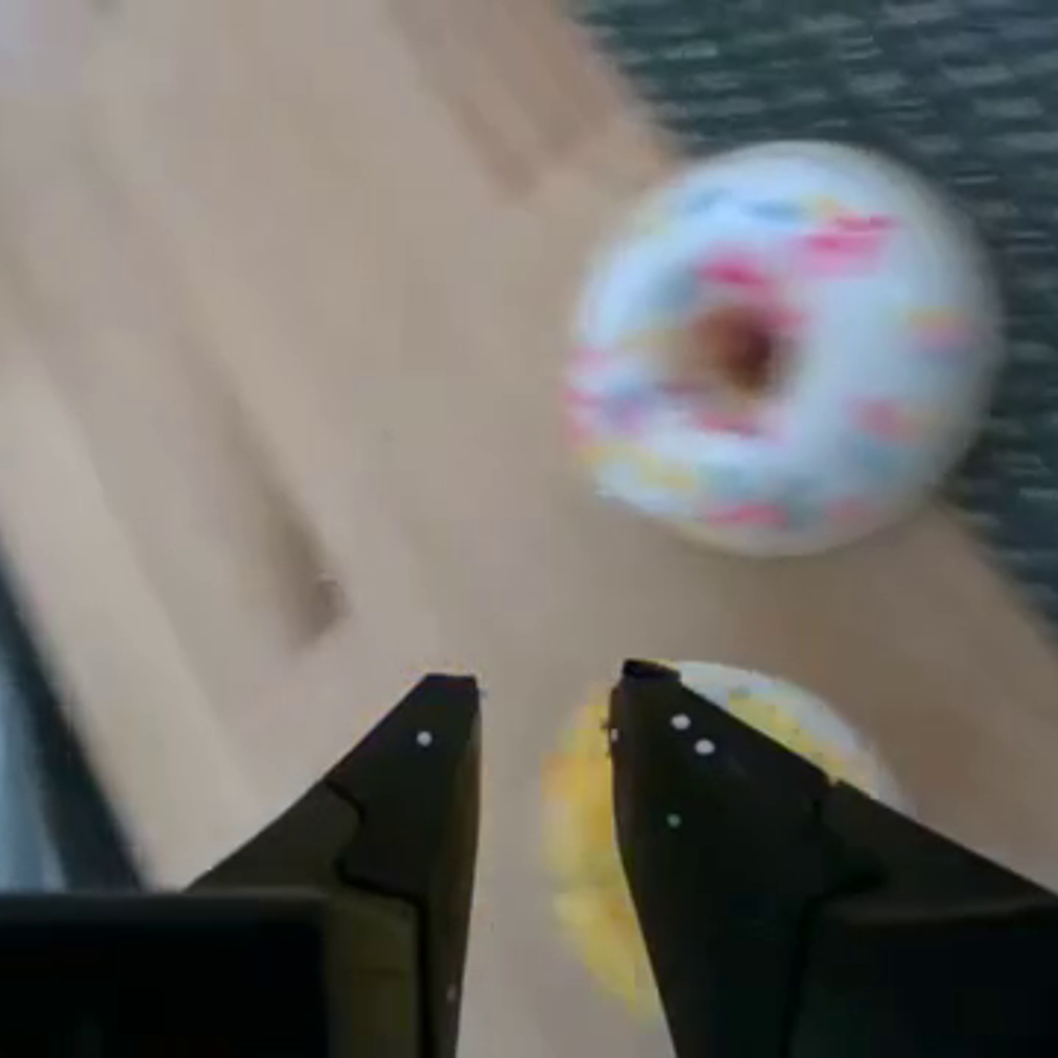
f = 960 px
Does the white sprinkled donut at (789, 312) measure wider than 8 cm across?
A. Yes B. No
B
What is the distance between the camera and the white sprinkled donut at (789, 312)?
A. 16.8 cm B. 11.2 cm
B
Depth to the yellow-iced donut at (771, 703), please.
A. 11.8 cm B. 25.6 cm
A
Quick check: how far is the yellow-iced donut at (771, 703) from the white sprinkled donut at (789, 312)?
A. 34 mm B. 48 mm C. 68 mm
B
